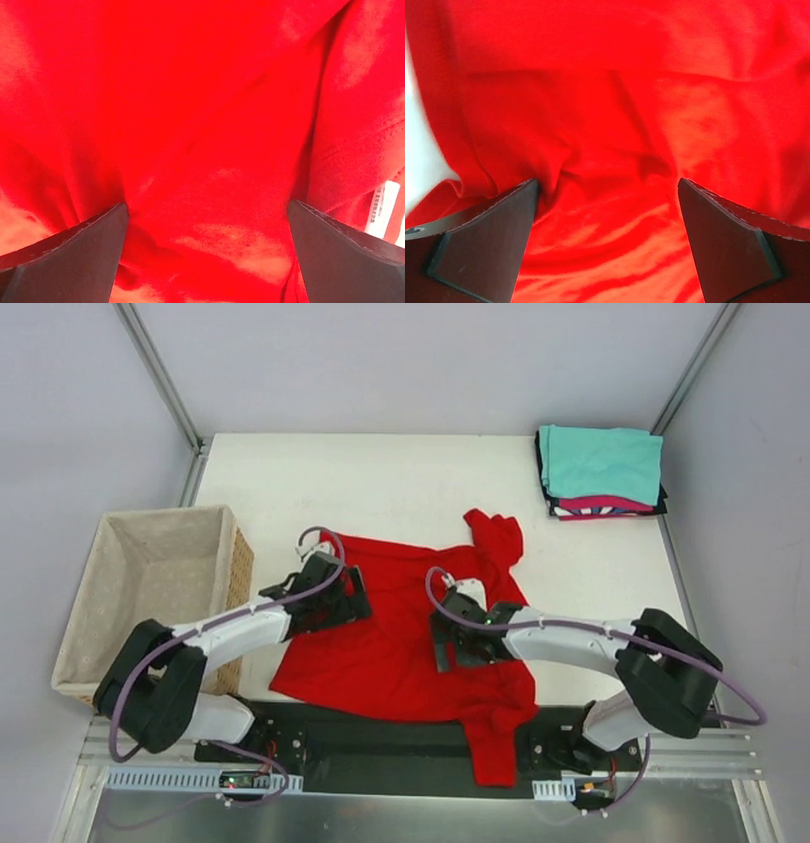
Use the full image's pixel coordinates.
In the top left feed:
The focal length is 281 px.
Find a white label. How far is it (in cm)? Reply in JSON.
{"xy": [380, 207], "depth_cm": 13.5}
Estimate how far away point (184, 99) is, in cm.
13.8
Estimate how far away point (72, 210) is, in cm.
16.0
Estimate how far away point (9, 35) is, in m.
0.121
